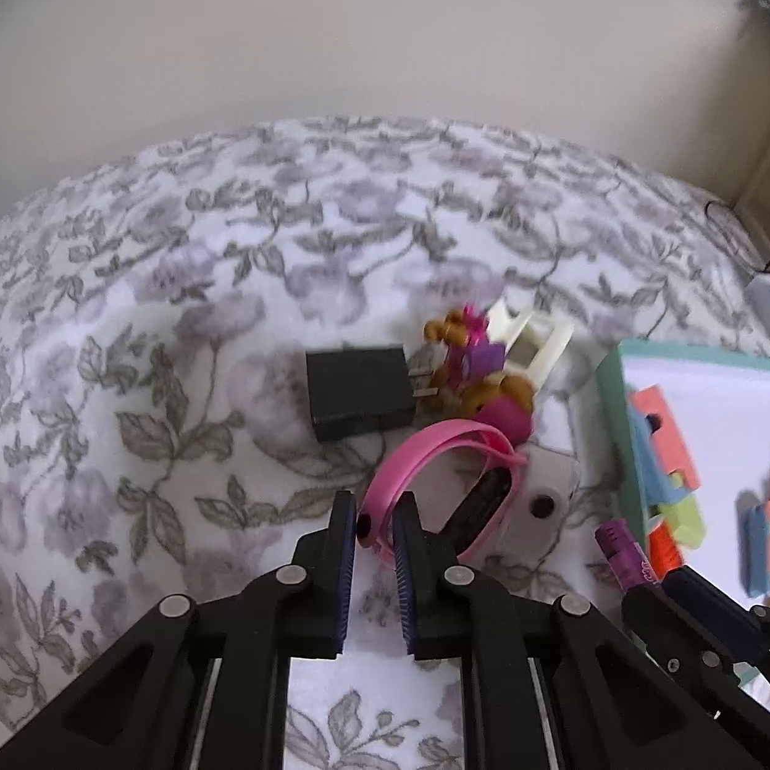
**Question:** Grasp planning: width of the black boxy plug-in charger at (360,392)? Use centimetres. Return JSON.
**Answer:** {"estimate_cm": 5.0}

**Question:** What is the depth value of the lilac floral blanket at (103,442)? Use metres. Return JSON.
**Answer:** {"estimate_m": 0.202}

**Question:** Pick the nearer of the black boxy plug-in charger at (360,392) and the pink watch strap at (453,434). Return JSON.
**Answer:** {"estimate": "pink watch strap"}

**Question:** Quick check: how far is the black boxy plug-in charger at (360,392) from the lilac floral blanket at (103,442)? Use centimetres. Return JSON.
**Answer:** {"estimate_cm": 17.2}

